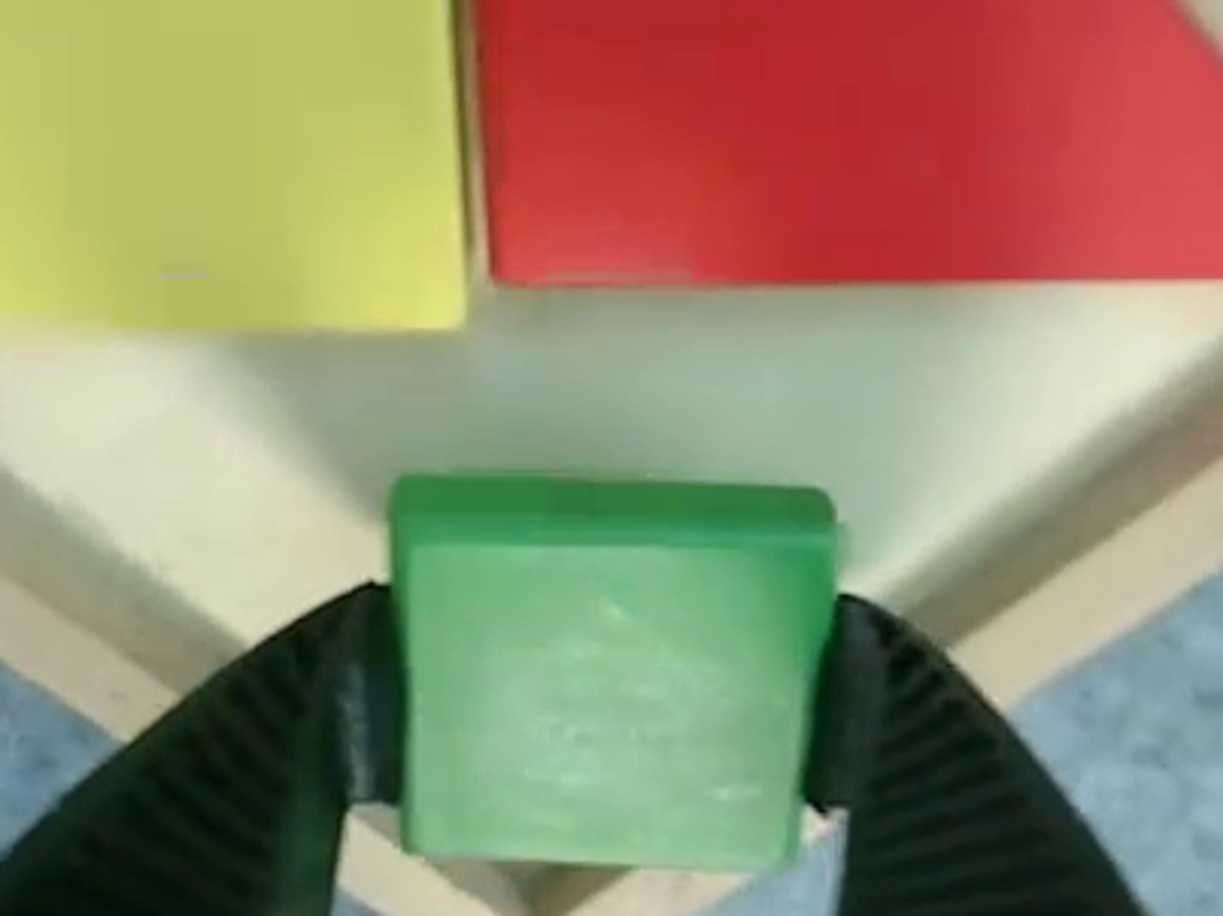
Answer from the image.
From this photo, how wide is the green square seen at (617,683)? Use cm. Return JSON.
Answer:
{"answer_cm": 3.4}
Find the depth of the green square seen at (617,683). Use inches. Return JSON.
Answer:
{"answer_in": 4.4}
